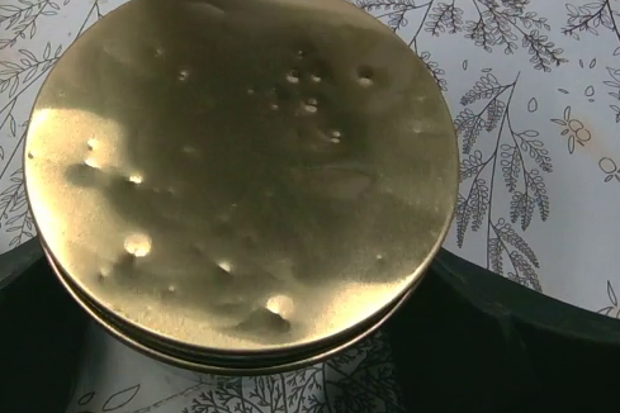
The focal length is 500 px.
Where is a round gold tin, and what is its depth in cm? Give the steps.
Pixel: (237, 161)
Edges: (24, 173), (458, 173)
Span in the image = 458 - 24 = 434 px
Actual span ≈ 7.8 cm
Distance from the camera = focal length · actual span / span in the image = 500 · 7.8 / 434 = 9.0 cm
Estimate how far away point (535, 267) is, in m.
0.149
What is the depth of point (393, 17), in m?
0.195
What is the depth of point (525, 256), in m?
0.151
